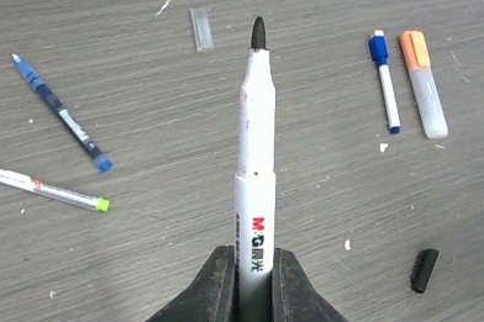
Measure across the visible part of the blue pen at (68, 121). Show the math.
True size ~ 12.1 cm
Edges: (12, 53), (108, 170)
Size in the image = sqrt((108 - 12)**2 + (170 - 53)**2) = 151 px
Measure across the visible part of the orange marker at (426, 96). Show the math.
True size ~ 11.4 cm
Edges: (410, 31), (437, 137)
Size in the image = sqrt((437 - 410)**2 + (137 - 31)**2) = 109 px
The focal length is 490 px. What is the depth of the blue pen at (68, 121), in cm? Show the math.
Depth = focal length * true size / size in the image = 490 * 12.1 / 151 = 39.3 cm
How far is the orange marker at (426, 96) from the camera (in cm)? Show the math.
Depth = focal length * true size / size in the image = 490 * 11.4 / 109 = 51.2 cm
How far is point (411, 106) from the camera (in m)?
0.484
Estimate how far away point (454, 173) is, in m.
0.474
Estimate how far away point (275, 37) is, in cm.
46.3
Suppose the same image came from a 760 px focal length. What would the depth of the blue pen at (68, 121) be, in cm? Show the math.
Depth = focal length * true size / size in the image = 760 * 12.1 / 151 = 60.9 cm
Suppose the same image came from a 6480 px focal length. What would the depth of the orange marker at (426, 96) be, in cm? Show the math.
Depth = focal length * true size / size in the image = 6480 * 11.4 / 109 = 677.7 cm
